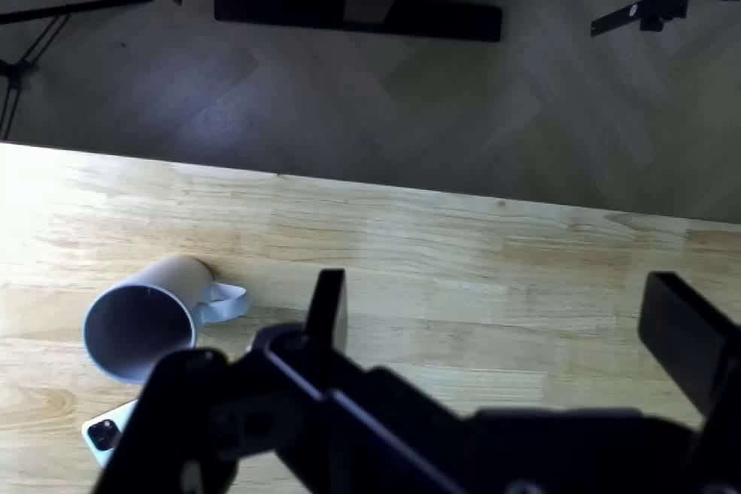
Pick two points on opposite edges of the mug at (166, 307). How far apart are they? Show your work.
Real size ~ 12.7 cm
Opposite edges: (91, 359), (213, 276)
Size in the image = sqrt((213 - 91)**2 + (359 - 276)**2) = 148 px
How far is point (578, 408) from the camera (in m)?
0.632
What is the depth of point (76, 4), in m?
0.991
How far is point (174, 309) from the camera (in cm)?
55.5
